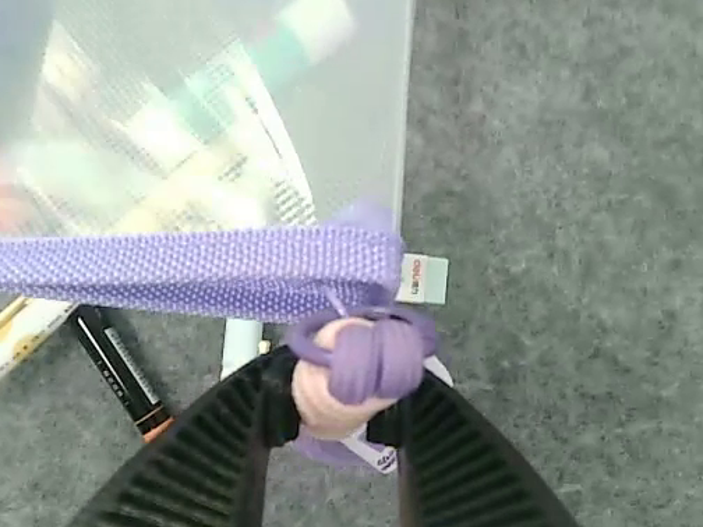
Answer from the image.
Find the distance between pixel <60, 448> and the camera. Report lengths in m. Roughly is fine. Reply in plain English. From the viewpoint of this photo, pixel <60, 448> is 0.20m away.
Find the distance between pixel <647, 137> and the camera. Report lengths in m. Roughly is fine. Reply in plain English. From the viewpoint of this photo, pixel <647, 137> is 0.24m away.
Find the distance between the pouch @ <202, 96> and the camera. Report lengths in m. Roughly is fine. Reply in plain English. From the viewpoint of this photo, the pouch @ <202, 96> is 0.20m away.
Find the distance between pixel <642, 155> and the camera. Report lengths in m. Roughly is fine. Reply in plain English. From the viewpoint of this photo, pixel <642, 155> is 0.24m away.
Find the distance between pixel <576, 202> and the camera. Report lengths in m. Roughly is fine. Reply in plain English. From the viewpoint of this photo, pixel <576, 202> is 0.23m away.
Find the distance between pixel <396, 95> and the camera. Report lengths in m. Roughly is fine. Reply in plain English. From the viewpoint of this photo, pixel <396, 95> is 0.21m away.
